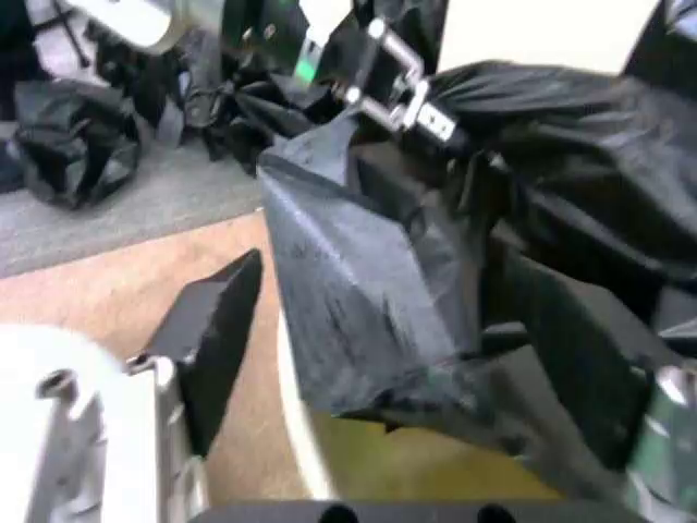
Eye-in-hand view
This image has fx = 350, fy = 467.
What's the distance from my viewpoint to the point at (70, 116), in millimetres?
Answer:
About 762 mm from the camera.
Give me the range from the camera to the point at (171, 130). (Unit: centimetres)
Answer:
Maybe 90.3 cm.
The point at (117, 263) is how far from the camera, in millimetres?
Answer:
It's about 708 mm away.
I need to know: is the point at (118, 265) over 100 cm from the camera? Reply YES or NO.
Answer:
NO
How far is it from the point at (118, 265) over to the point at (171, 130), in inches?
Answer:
The distance is about 12.8 in.
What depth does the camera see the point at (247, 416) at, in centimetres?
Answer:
The camera is 54.5 cm from the point at (247, 416).
